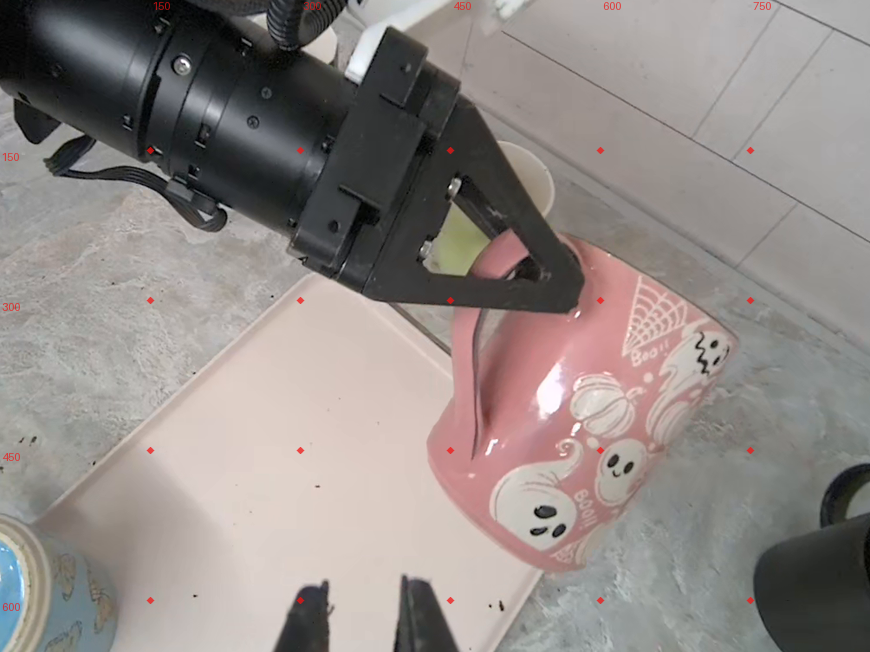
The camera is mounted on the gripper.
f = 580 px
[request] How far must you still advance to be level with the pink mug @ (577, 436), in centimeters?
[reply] 11.1 cm
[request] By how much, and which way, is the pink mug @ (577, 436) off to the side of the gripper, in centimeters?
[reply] Right by 8.4 cm
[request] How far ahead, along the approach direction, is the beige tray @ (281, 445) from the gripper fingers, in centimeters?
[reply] 27.5 cm
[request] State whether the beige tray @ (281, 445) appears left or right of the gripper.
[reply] Left
